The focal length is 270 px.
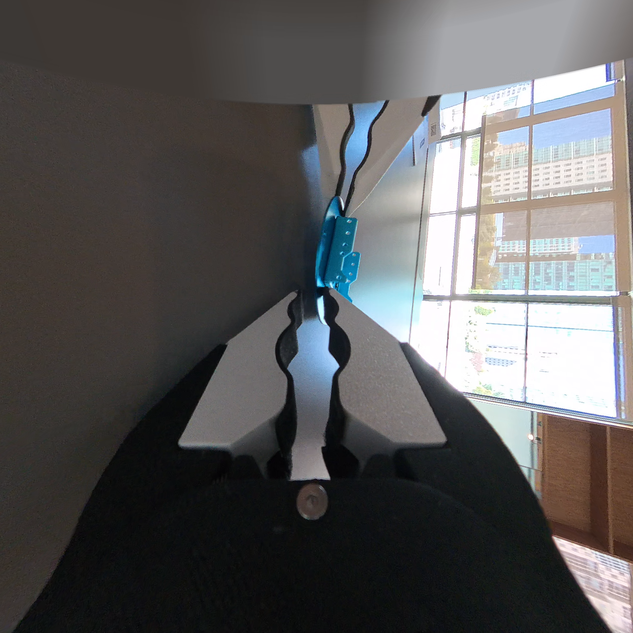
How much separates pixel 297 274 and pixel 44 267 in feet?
0.359

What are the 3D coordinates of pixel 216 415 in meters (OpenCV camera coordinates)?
(-0.027, 0.026, 0.071)

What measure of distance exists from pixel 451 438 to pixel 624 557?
135.66 inches

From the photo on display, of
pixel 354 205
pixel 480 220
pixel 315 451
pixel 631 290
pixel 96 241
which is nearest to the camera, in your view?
pixel 96 241

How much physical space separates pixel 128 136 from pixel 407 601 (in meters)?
0.118

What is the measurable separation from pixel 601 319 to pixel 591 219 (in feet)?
3.763

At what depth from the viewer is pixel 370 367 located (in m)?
0.086

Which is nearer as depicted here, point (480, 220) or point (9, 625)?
point (9, 625)

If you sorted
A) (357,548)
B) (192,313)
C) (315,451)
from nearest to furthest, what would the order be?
(357,548) → (192,313) → (315,451)

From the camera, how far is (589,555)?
235.2cm

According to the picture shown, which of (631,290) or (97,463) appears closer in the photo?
(97,463)

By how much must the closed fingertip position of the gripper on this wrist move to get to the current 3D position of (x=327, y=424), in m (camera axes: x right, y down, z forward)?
(0.010, 0.096, 0.051)

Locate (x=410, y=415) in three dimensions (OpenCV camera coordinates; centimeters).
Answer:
(2.5, 2.6, 7.1)

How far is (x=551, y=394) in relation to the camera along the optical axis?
9.279ft

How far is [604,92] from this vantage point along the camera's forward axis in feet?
10.388

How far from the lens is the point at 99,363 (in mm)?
71

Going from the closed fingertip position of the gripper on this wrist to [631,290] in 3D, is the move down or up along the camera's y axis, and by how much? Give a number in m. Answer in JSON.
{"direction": "up", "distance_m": 0.240}

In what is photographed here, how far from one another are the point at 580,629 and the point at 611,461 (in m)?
3.296

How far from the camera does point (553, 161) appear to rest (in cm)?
327.6

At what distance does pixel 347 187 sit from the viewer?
0.697 feet

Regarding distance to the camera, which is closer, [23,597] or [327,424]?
[23,597]

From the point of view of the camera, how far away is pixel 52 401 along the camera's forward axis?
6.3 cm

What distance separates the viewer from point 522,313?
10.153ft

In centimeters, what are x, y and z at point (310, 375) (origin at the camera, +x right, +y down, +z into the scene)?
(-0.4, 3.9, 17.6)

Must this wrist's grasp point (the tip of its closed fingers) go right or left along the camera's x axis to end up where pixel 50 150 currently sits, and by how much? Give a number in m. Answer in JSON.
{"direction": "left", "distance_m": 0.059}

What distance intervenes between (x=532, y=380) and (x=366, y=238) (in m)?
3.626

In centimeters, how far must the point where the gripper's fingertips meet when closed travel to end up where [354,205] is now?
6.2
